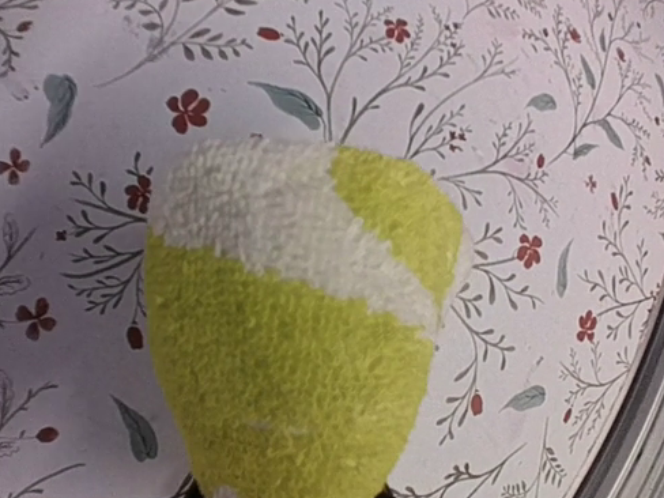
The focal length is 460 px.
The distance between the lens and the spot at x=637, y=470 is 9.8 inches.
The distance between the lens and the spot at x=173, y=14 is 6.3 inches.
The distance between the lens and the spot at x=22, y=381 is 5.2 inches.
